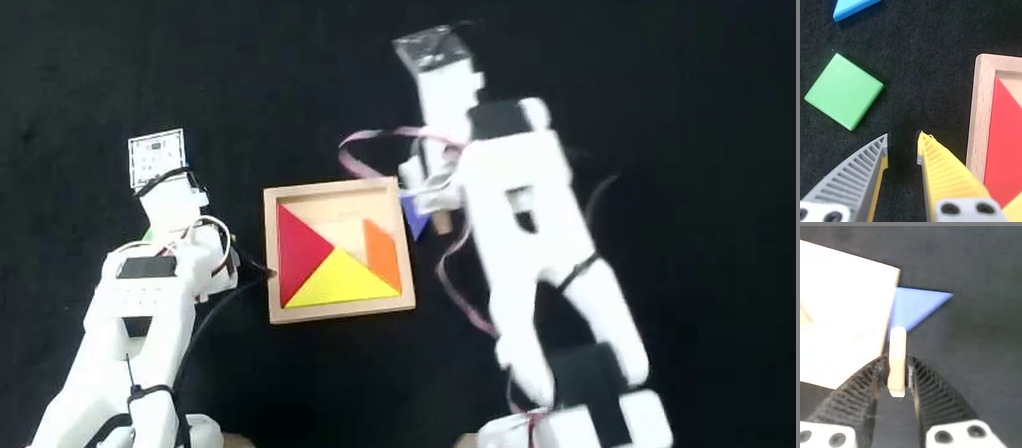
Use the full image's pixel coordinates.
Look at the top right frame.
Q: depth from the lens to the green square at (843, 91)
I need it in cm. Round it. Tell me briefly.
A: Around 13cm.
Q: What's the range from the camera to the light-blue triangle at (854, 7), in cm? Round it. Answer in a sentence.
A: It's roughly 13cm from the lens.
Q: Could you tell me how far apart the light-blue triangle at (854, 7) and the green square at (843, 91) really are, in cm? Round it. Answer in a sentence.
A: That's roughly 5cm.
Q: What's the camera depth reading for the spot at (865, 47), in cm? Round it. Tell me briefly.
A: Around 14cm.
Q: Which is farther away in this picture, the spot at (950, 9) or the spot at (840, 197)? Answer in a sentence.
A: The spot at (950, 9) is further away.
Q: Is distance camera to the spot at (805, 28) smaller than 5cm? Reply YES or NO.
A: NO
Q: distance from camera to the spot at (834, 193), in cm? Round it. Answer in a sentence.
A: The camera is 8cm from the spot at (834, 193).
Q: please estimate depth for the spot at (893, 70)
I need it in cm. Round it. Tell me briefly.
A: About 14cm from the camera.
